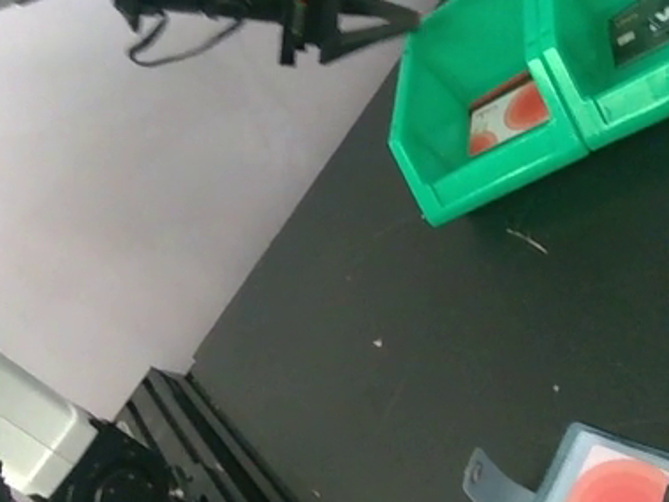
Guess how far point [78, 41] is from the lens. Roughly 65.5 cm from the viewpoint.
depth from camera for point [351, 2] 49.4 cm from the camera.
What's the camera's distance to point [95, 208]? I'd estimate 69.2 cm.
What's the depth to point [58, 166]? I'd estimate 66.8 cm.
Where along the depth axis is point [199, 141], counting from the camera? It's 73.0 cm away.
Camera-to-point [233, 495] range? Depth: 51.0 cm.
